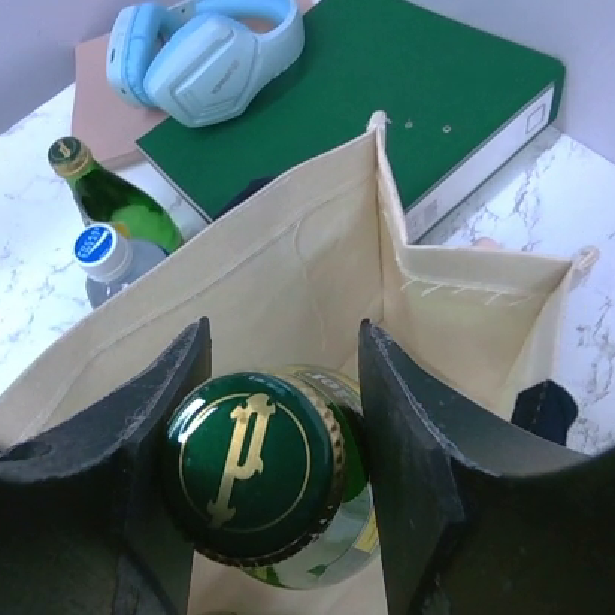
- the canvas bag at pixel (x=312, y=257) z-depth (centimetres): 31
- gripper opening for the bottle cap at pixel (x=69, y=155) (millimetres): 28
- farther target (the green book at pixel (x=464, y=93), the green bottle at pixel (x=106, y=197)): green book
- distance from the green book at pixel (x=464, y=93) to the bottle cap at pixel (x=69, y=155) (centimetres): 34
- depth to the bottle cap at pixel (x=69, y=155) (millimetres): 410
